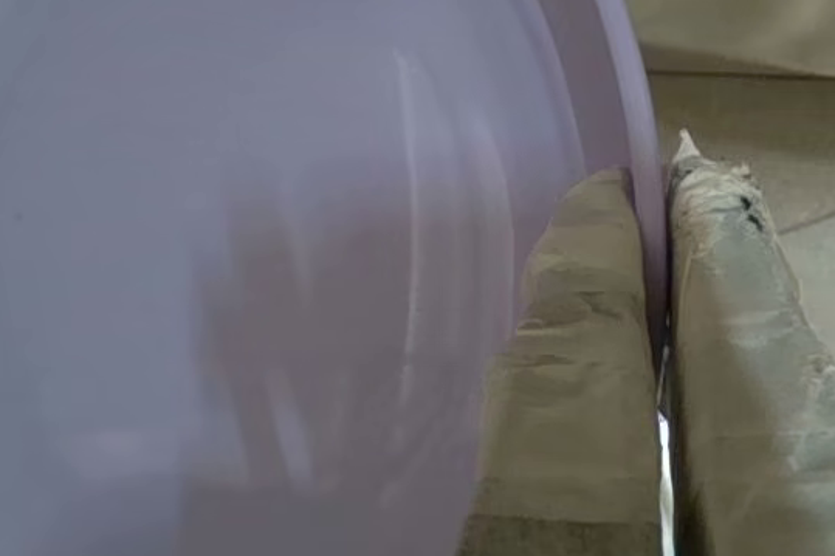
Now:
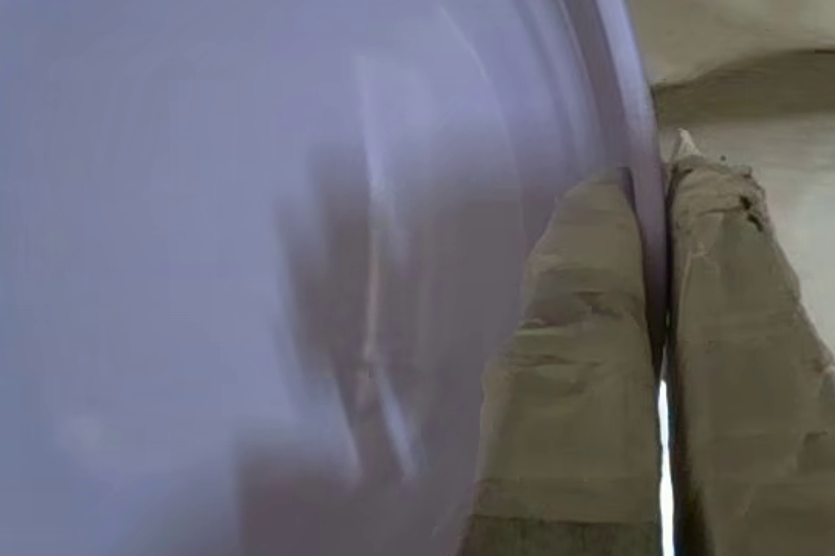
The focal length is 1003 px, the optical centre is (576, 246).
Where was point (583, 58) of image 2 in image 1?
moved
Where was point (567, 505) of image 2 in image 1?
on the gripper
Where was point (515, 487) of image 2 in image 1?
on the gripper
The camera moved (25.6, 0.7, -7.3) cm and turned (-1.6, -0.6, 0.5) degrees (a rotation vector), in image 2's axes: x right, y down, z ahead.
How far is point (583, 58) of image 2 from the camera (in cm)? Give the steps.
Match in image 1: it moved, so can't triangulate
Depth ≈ 14.0 cm
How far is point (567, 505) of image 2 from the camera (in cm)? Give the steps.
Match in image 1: it moves with the camera, so can't triangulate
Depth ≈ 8.2 cm
